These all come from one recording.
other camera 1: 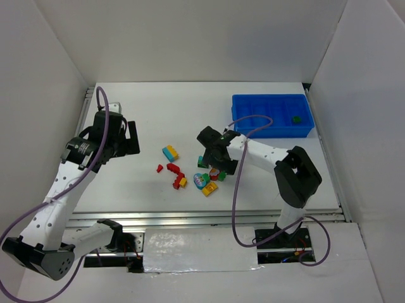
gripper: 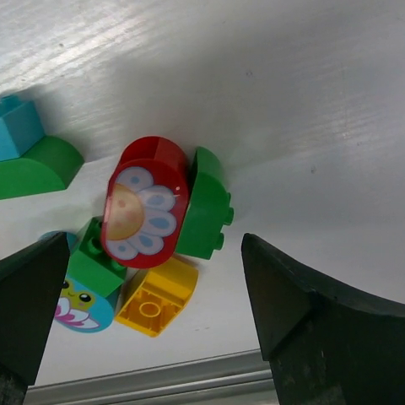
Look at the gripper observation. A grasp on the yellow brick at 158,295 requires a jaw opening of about 0.037 m.
